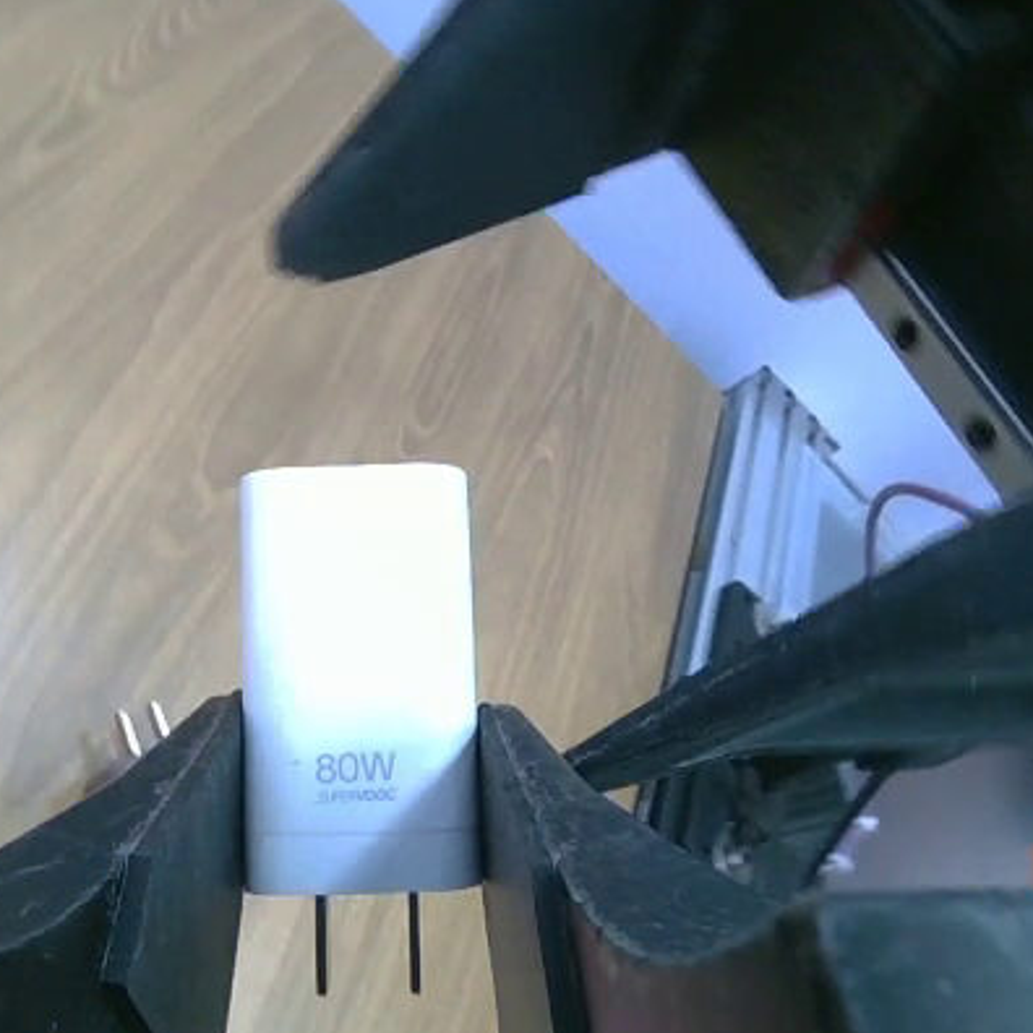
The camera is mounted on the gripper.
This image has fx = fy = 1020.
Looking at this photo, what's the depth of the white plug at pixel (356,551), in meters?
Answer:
0.135m.
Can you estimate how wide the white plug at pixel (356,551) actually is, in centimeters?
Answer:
3.0cm.
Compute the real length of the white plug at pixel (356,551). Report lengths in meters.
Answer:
0.055m.
